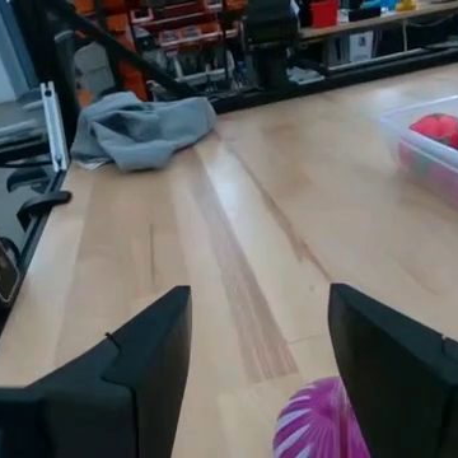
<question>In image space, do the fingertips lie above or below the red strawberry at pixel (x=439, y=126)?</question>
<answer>Below.</answer>
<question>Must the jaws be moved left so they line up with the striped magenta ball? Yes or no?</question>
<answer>No.</answer>
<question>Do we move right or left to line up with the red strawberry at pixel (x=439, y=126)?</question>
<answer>Right.</answer>
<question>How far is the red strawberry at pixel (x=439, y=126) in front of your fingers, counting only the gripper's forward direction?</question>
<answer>Roughly 27.9 cm.</answer>
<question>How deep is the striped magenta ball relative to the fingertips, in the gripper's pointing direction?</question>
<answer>Roughly 1.4 cm.</answer>
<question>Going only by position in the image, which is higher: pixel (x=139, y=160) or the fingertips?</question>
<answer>Pixel (x=139, y=160).</answer>
